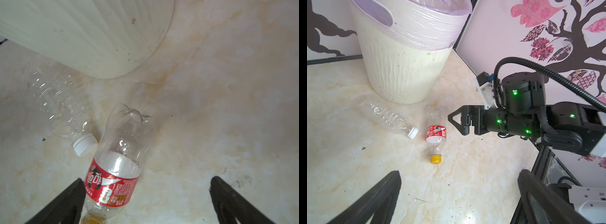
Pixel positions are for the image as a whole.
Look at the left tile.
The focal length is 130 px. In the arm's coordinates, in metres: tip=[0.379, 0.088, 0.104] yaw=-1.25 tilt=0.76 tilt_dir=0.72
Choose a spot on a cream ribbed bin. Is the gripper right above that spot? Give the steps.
Cream ribbed bin: pixel (87, 30)
Where the gripper would land: (168, 164)
Error right in the picture ≈ -0.049 m
Error up in the picture ≈ 0.121 m
Picture right, in the arm's axes = (cos(yaw), sin(yaw)) = (cos(-1.25), sin(-1.25)) = (0.315, -0.949)
Picture up, in the arm's axes = (-sin(yaw), cos(yaw)) = (0.949, 0.315)
Move = error right × picture right + error up × picture up = -0.049 × (0.315, -0.949) + 0.121 × (0.949, 0.315) = (0.099, 0.085) m
New position = tip + move = (0.379, 0.088) + (0.099, 0.085) = (0.478, 0.173) m
Distance to move = √(0.099² + 0.085²) = 0.130 m
Lined up (within 0.02 m)? 0.130 ≥ 0.02, so no
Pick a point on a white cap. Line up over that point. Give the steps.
White cap: pixel (85, 145)
Where the gripper would land: (168, 164)
Error right in the picture ≈ -0.114 m
Error up in the picture ≈ 0.023 m
Picture right, in the arm's axes = (cos(yaw), sin(yaw)) = (cos(-1.25), sin(-1.25)) = (0.315, -0.949)
Picture up, in the arm's axes = (-sin(yaw), cos(yaw)) = (0.949, 0.315)
Move = error right × picture right + error up × picture up = -0.114 × (0.315, -0.949) + 0.023 × (0.949, 0.315) = (-0.014, 0.115) m
New position = tip + move = (0.379, 0.088) + (-0.014, 0.115) = (0.365, 0.203) m
Distance to move = √((-0.014)² + 0.115²) = 0.116 m
Lined up already (within 0.02 m)? 0.116 ≥ 0.02, so no
